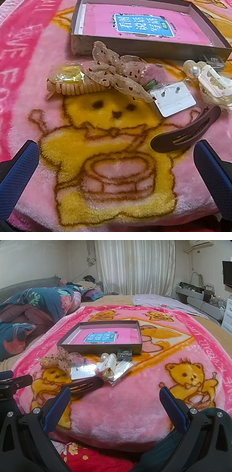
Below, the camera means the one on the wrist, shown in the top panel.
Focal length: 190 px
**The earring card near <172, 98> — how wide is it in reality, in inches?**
1.6 in.

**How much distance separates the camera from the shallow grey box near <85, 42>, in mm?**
287 mm.

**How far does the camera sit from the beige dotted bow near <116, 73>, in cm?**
24.9 cm.

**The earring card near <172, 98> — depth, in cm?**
24.5 cm.

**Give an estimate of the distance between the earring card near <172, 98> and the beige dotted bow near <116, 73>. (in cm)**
8.3 cm.

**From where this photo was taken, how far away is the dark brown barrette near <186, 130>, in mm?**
207 mm.

